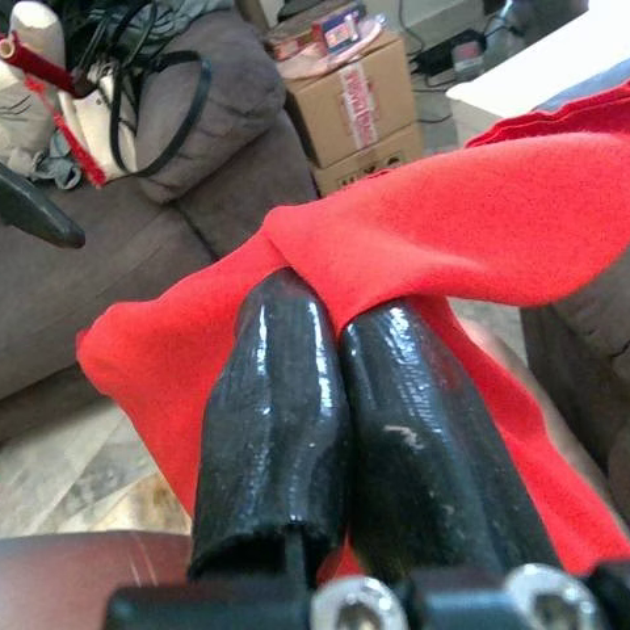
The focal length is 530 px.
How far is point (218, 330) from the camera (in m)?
0.11
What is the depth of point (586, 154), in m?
0.09
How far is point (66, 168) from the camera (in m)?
1.10
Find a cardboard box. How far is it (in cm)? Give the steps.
Position in the image: (343, 110)
Opposite edges: (340, 68), (377, 141)
Size in the image = √((377 - 340)² + (141 - 68)²) = 82 px
Actual size ≈ 16.3 cm
Distance from the camera = focal length · actual size / size in the image = 530 · 16.3 / 82 = 105.4 cm
